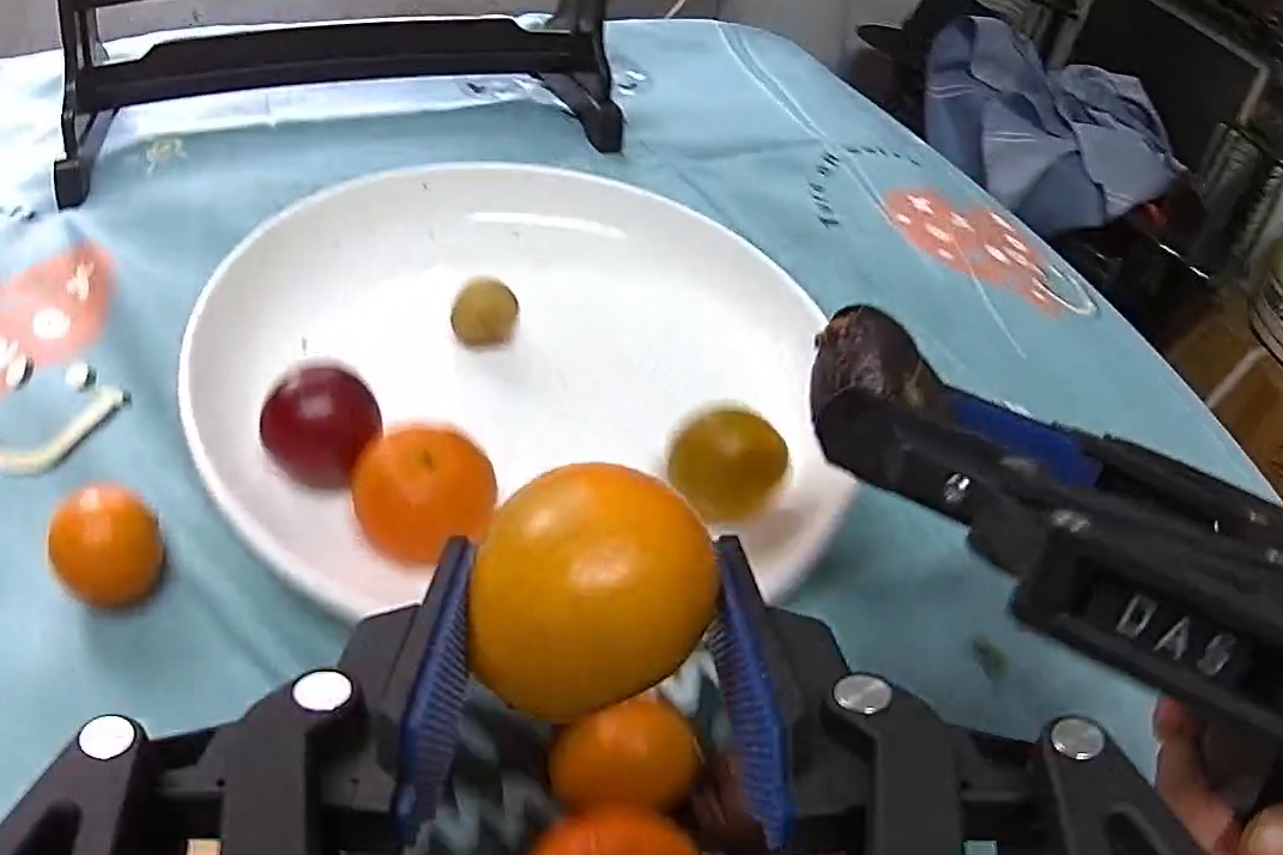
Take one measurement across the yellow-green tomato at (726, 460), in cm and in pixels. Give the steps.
Physical size ≈ 4.0 cm
Opposite edges: (685, 419), (769, 503)
Apparent size = √((769 − 685)² + (503 − 419)²) = 119 px
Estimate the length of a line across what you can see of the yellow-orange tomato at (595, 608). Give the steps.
Physical size ≈ 3.4 cm
Opposite edges: (523, 486), (644, 690)
Apparent size = √((644 − 523)² + (690 − 486)²) = 237 px
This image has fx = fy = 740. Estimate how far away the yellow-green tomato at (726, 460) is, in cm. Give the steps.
Distance = focal length × physical size ÷ apparent size = 740 × 4.0 ÷ 119 = 24.9 cm
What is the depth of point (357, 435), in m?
0.219
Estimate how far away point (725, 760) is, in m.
0.178
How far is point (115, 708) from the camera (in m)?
0.166
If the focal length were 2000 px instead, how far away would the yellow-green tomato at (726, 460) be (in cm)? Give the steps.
Distance = focal length × physical size ÷ apparent size = 2000 × 4.0 ÷ 119 = 67.2 cm
